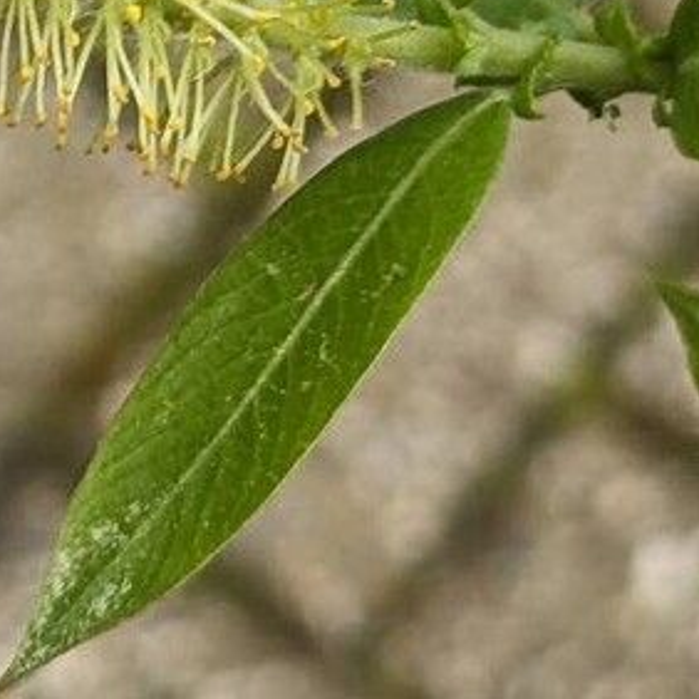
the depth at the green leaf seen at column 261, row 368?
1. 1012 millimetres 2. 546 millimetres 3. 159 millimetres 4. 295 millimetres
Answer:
3
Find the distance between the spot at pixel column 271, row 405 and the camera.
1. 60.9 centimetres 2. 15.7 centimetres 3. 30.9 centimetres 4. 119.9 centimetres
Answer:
2
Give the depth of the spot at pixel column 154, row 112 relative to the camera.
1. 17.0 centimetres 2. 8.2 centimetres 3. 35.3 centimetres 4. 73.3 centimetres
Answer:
1
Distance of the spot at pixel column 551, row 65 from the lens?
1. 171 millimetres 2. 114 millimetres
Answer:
1
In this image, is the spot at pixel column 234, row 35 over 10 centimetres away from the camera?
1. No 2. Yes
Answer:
2
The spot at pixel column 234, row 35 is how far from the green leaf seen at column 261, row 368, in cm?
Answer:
1.6 centimetres.
